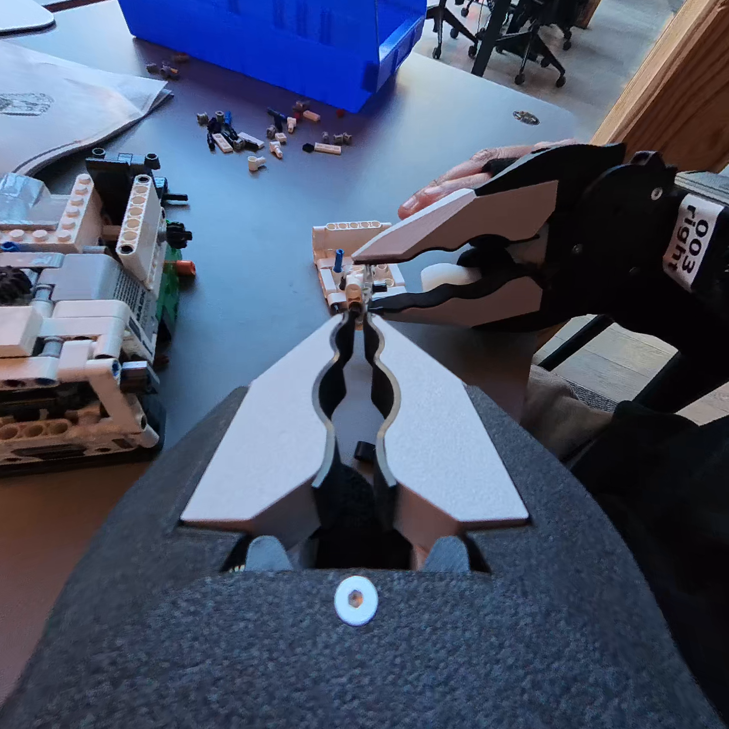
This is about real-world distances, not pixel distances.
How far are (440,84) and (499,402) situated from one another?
0.451 metres

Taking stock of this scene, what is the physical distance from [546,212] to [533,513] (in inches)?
6.20

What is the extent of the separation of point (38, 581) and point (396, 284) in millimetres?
227

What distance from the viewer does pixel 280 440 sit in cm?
8.0

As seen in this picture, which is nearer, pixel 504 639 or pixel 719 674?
pixel 504 639

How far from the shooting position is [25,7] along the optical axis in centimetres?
35.8

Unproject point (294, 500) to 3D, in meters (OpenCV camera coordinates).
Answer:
(-0.013, 0.026, 0.068)

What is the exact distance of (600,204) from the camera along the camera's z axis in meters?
0.169

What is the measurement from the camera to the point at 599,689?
0.043m

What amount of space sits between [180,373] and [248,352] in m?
0.037

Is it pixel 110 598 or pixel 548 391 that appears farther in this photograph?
pixel 548 391

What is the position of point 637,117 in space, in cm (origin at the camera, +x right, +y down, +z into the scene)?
(43.7, -39.8, 55.7)

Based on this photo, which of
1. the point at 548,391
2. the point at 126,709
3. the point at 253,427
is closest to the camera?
the point at 126,709

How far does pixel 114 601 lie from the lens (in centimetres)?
5.4

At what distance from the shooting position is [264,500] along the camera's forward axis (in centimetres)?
6.7

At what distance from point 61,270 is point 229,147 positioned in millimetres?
220

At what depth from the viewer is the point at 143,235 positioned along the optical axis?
15.6cm

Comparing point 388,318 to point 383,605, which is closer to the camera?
point 383,605

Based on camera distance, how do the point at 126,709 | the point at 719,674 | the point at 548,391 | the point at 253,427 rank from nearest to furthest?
the point at 126,709 < the point at 253,427 < the point at 719,674 < the point at 548,391

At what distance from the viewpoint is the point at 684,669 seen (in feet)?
0.157

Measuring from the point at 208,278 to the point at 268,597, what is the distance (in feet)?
0.698

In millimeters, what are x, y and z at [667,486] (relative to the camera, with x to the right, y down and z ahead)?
(202, 81, 239)

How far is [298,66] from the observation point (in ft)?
1.132
